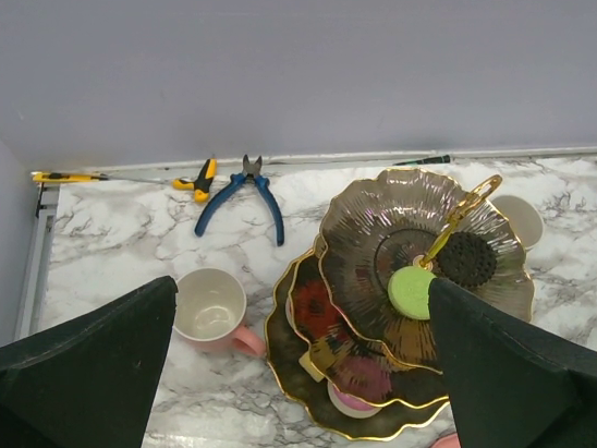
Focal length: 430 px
Of pixel 110,183 and pixel 75,404, which one is farther from the camera?
Answer: pixel 110,183
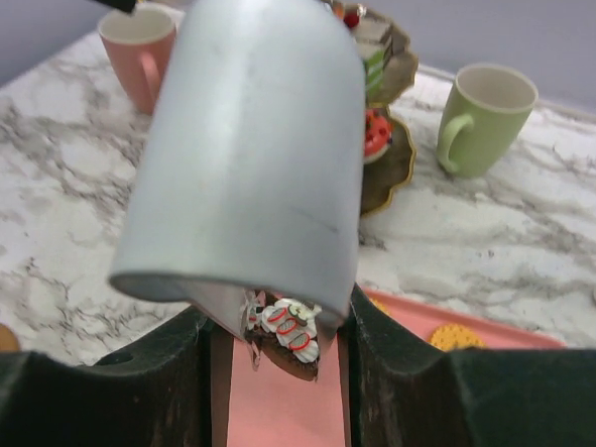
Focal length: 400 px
Of pixel 229,122 and pixel 78,336, which one is farther from the camera?
Answer: pixel 78,336
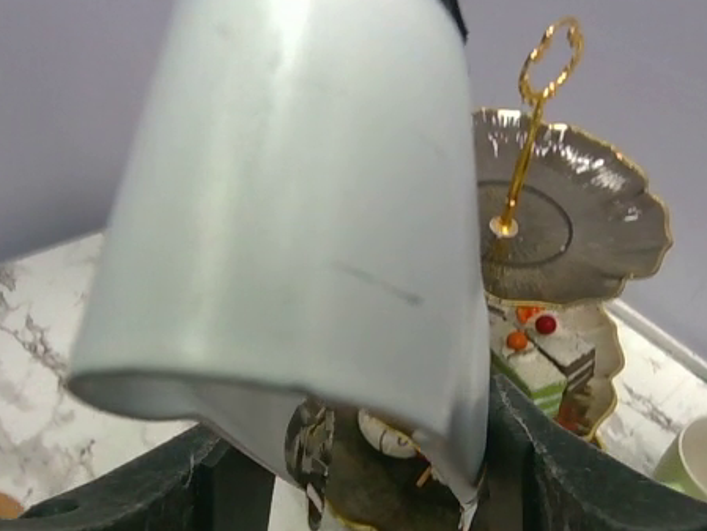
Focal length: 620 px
Of pixel 194,497 and pixel 484,200, which one is farther from the camera?
Answer: pixel 484,200
